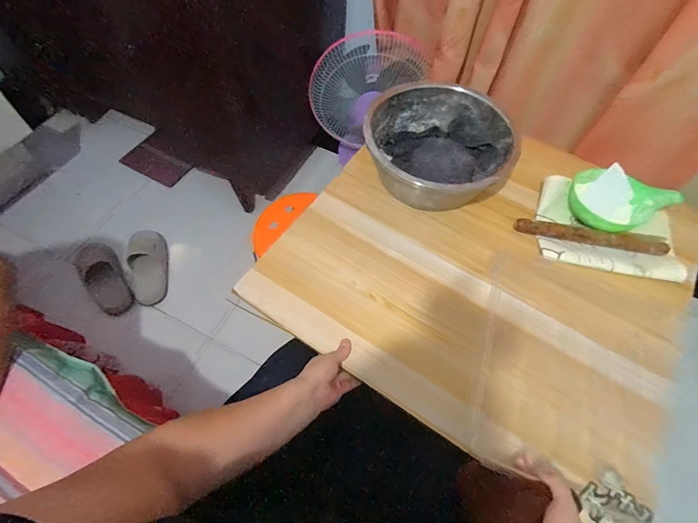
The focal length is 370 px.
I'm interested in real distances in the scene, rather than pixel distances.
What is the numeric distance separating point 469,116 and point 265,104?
0.841m

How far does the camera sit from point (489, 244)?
0.701 m

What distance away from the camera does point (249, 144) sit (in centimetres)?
139.7

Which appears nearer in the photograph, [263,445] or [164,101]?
[263,445]

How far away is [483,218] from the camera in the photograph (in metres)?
0.749

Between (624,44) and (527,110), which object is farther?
(527,110)

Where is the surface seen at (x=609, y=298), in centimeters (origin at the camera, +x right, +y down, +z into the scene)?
(46.7, 6.6, 66.0)

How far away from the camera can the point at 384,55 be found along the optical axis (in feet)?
3.733

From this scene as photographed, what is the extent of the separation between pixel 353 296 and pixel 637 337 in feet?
1.629

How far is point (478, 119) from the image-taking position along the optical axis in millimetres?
781

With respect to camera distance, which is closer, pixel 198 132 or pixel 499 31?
pixel 499 31

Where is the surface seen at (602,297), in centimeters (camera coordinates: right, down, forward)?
(45.5, 6.4, 66.2)

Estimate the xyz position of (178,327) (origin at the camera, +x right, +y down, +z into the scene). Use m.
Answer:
(-0.555, 0.214, 1.200)

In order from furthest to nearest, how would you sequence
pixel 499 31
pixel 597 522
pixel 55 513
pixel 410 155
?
pixel 499 31
pixel 410 155
pixel 597 522
pixel 55 513

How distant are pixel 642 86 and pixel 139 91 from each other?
1582mm

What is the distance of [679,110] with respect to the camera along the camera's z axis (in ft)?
2.937

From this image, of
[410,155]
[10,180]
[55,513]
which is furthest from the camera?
[10,180]

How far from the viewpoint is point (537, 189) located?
2.594ft

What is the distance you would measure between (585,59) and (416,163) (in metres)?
0.572

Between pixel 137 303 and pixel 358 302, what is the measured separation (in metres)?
0.819

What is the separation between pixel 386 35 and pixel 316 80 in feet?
0.815

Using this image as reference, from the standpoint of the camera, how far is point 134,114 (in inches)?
57.62

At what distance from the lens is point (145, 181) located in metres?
1.498
